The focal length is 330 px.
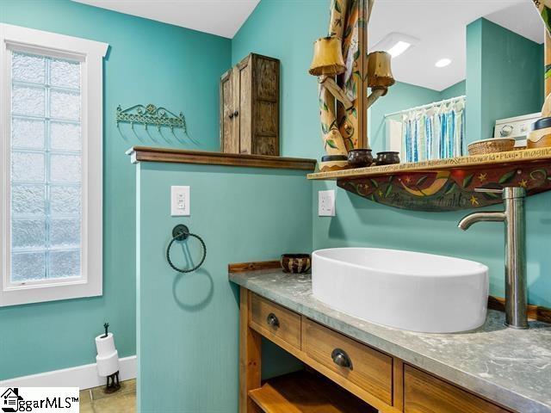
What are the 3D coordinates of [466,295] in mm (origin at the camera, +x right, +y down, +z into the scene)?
(438, 205, 767)

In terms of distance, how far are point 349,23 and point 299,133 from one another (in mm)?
625

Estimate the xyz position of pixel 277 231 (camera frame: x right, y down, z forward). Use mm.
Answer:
(10, 119, 1624)

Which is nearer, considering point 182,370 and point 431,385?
point 431,385

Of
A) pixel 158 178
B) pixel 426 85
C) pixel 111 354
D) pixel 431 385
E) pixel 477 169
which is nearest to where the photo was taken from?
pixel 431 385

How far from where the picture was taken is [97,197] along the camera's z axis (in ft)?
7.50

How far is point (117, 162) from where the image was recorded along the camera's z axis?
2375mm

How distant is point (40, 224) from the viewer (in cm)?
219

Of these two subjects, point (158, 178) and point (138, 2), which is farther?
point (138, 2)

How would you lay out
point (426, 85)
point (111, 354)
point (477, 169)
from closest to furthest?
point (477, 169) → point (426, 85) → point (111, 354)

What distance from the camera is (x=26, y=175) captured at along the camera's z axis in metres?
2.15

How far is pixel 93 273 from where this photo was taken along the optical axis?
7.47 ft

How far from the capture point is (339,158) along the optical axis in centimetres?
133

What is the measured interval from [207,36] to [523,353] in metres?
2.82

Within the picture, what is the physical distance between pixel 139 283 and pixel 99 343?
4.01 feet

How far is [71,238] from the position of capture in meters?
2.27

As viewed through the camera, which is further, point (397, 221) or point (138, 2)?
point (138, 2)

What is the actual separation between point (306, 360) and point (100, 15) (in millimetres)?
2573

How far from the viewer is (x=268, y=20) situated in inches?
85.4

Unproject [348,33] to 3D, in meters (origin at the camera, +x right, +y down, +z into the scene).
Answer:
(0.30, -0.72, 1.38)

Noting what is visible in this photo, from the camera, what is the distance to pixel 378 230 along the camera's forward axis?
1.33m

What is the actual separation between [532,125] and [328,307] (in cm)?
69

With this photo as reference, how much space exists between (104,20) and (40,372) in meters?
2.39
